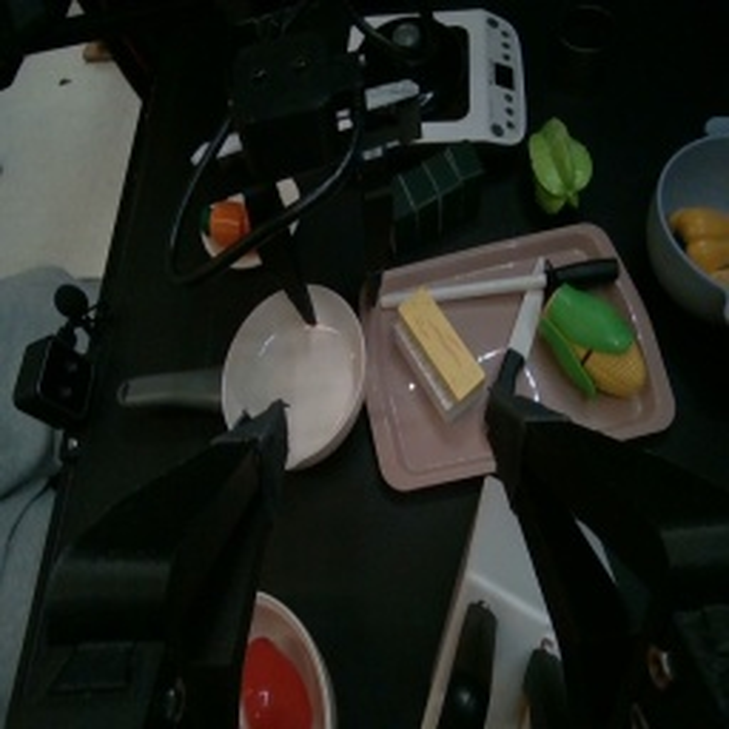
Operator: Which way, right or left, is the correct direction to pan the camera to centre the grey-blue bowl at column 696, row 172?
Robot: Right
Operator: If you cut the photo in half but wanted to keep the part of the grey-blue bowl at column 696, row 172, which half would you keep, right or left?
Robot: Right
